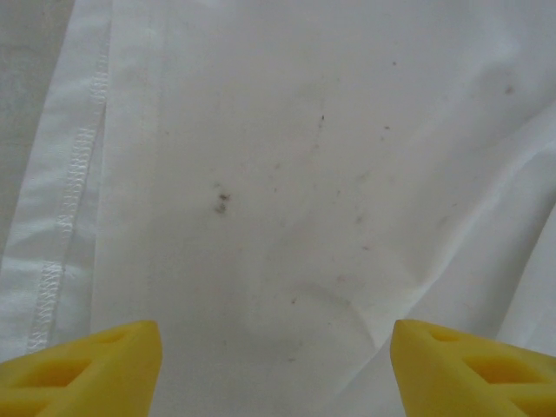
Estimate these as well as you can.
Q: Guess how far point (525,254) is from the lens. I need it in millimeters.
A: 177 mm
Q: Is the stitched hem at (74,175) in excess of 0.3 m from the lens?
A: no
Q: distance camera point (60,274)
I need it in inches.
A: 5.3 in
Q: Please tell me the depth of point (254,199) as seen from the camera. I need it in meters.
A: 0.151 m
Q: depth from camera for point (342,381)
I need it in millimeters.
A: 152 mm
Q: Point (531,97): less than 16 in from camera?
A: yes
